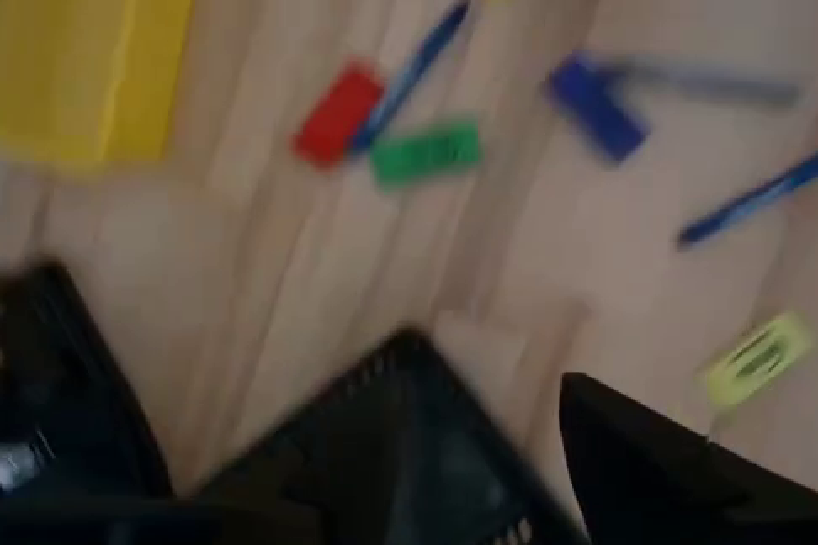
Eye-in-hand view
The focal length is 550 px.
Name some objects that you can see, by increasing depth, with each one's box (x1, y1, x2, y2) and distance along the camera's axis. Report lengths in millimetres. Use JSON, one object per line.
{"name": "blue block", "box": [549, 54, 648, 161], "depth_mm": 240}
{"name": "green block", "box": [370, 121, 481, 188], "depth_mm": 240}
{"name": "red block", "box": [293, 62, 384, 168], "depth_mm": 240}
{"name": "blue pen", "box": [350, 2, 470, 153], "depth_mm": 241}
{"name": "yellow block", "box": [702, 313, 813, 410], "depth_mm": 244}

